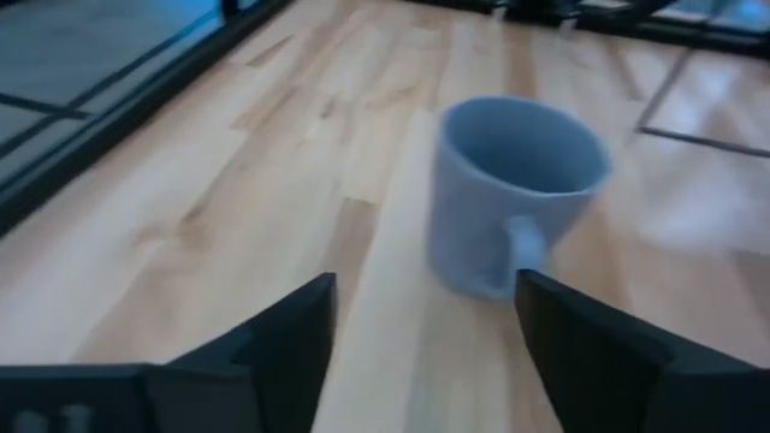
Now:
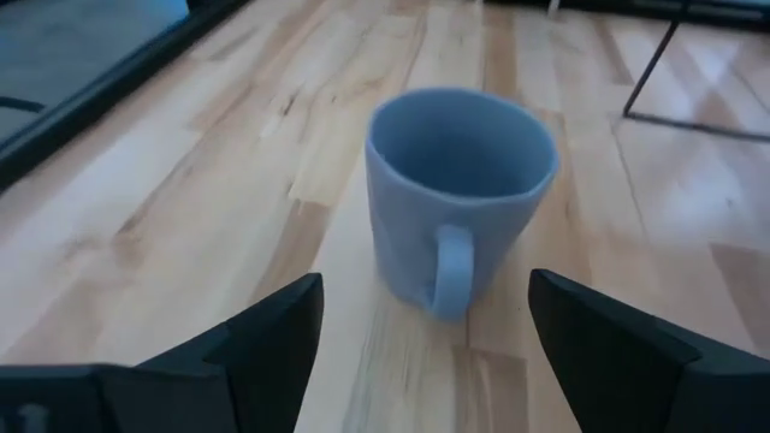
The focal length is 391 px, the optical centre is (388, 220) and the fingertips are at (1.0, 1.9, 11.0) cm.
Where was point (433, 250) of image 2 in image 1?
[503, 239]
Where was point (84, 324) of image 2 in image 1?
[159, 307]
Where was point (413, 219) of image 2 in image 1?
[484, 211]
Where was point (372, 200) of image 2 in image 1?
[433, 195]
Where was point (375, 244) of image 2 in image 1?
[428, 238]
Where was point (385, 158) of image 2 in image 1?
[462, 154]
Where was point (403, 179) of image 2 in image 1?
[481, 174]
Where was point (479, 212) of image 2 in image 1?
[548, 205]
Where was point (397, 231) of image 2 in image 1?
[466, 222]
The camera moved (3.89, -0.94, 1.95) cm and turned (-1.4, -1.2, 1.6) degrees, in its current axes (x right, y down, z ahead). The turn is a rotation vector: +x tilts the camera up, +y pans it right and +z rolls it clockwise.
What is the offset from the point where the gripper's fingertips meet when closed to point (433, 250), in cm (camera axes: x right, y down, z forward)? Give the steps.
Match in image 1: (503, 239)
Lens distortion: small
Corrected for the turn = (503, 239) rotated by (1.4, 1.2, -1.6) degrees = (512, 226)
Shift in x = 512 − 433 = 79 px
Pixels from centre = 512 − 388 = 124 px
Depth = (focal length × move right − pixels from centre × move ahead) / shift = (391 × 3.89 − 124 × 1.95) / 79 = (1520.99 − 241.8) / 79 = 1279.19 / 79 = 16.2 cm
Right of the camera = (x − centre x) × depth / focal length = (433 − 388) × 16.2 / 391 = 1.9 cm
Down from the camera = (y − centre y) × depth / focal length = (250 − 220) × 16.2 / 391 = 1.2 cm
From the fingertips = (right, down, depth) − fingertips = (1.9, 1.2, 16.2) − (1.0, 1.9, 11.0) = (0.9, -0.7, 5.2) cm
Would the fingertips close on that exact spot? no
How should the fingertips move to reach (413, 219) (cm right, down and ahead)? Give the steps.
Match in image 1: (484, 211)
Lens distortion: small
Corrected for the turn = (484, 211) rotated by (1.4, 1.2, -1.6) degrees = (492, 199)
Shift in x = 492 − 413 = 79 px
Pixels from centre = 492 − 388 = 104 px
Depth = (focal length × move right − pixels from centre × move ahead) / shift = (391 × 3.89 − 104 × 1.95) / 79 = (1520.99 − 202.8) / 79 = 1318.19 / 79 = 16.7 cm
Right of the camera = (x − centre x) × depth / focal length = (413 − 388) × 16.7 / 391 = 1.1 cm
Down from the camera = (y − centre y) × depth / focal length = (219 − 220) × 16.7 / 391 = 0.0 cm
From the fingertips = (right, down, depth) − fingertips = (1.1, 0.0, 16.7) − (1.0, 1.9, 11.0) = (0.1, -1.9, 5.7) cm
Would the fingertips close on that exact spot? no
